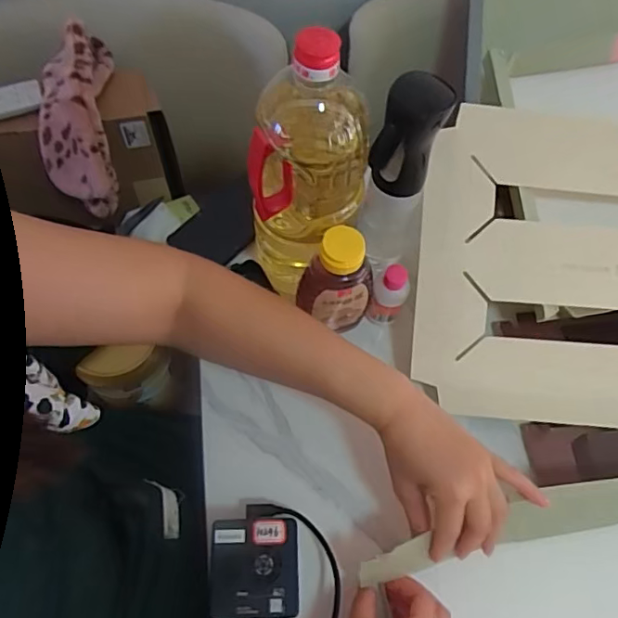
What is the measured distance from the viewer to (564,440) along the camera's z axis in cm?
53.6

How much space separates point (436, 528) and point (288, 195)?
0.324m

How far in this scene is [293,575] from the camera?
45.0 centimetres

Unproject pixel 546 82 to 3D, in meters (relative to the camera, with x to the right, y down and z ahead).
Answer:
(0.274, -0.262, 0.617)

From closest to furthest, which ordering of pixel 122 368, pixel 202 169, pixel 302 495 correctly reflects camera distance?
pixel 302 495 < pixel 122 368 < pixel 202 169

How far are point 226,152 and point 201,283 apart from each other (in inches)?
21.39

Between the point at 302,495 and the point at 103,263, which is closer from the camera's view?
the point at 103,263

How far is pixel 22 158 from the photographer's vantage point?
67.7 centimetres

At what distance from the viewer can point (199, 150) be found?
3.010 ft

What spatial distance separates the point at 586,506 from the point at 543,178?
0.315 m

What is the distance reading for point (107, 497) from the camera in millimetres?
463

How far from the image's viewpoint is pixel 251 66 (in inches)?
31.23

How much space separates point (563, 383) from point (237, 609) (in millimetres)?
373

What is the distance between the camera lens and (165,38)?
30.46 inches

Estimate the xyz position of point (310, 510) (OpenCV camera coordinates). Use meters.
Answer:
(0.001, 0.194, 0.514)

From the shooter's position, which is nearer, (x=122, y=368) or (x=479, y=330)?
(x=479, y=330)

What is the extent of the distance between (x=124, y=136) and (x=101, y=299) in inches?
14.90

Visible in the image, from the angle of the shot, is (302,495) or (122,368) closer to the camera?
(302,495)

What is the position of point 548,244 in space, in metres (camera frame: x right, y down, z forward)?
(0.243, -0.065, 0.542)

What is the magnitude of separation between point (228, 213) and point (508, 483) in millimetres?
680

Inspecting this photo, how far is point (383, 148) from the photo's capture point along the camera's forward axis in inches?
17.62

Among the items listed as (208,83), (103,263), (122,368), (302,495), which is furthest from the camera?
(208,83)

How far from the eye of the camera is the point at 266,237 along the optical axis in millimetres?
552
